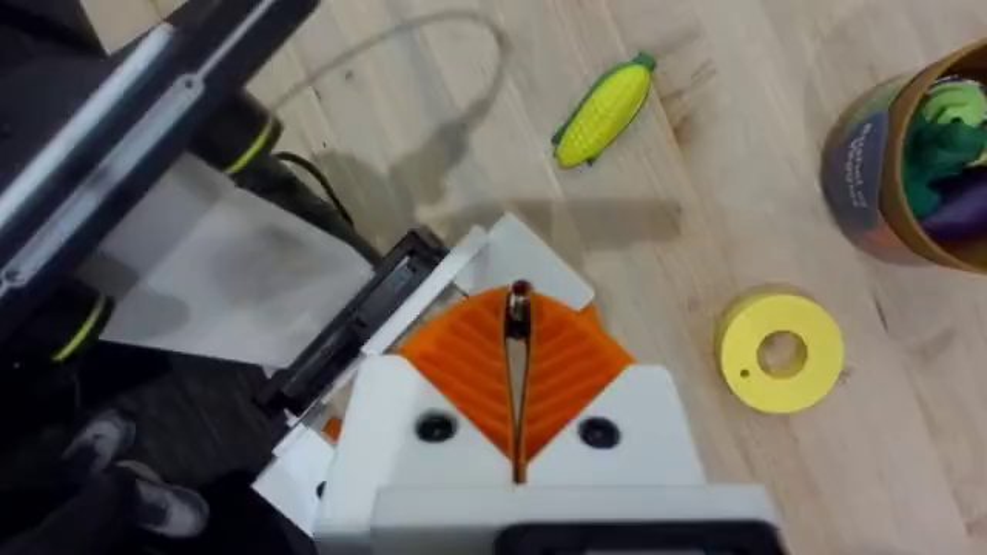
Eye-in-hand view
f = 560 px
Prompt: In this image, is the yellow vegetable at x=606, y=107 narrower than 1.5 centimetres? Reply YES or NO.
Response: NO

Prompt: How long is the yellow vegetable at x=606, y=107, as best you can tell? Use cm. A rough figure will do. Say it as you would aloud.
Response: nine centimetres

